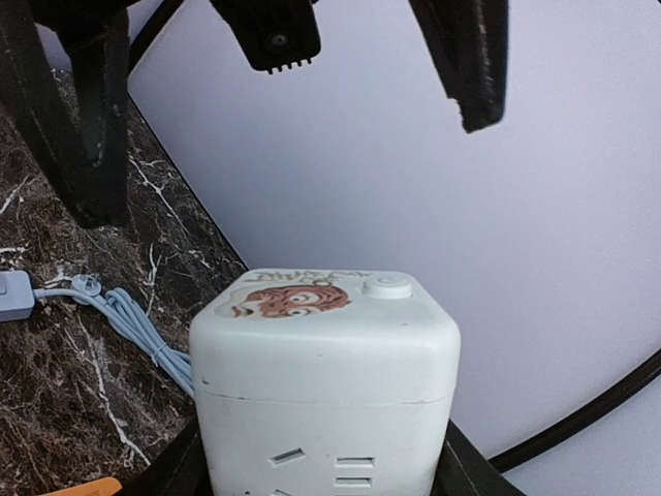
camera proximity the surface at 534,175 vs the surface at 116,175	the surface at 116,175
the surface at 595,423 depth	47 cm
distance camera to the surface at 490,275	53 cm
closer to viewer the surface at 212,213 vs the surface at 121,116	the surface at 121,116
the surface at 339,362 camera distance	6 cm
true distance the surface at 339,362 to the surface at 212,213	66 cm
